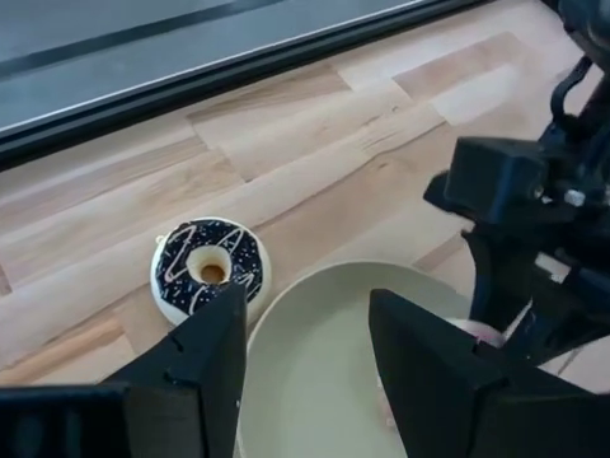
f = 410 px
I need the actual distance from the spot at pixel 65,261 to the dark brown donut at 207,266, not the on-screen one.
4.0 inches
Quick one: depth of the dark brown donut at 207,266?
10.8 inches
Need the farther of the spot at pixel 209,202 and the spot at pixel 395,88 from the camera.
The spot at pixel 395,88
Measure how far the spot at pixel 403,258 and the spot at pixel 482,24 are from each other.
14.8 inches
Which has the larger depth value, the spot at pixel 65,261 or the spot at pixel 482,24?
The spot at pixel 482,24
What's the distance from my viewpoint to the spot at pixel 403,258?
13.5 inches
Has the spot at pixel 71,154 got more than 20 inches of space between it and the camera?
No
